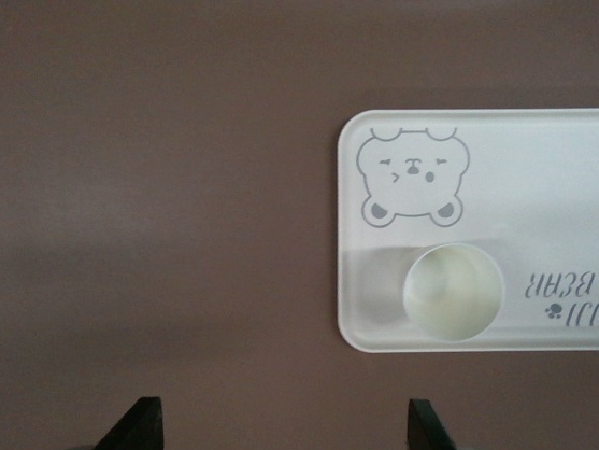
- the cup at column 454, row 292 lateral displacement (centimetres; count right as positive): 15
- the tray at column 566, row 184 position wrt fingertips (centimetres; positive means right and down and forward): (25, -12, 23)
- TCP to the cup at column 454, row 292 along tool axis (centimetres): 23
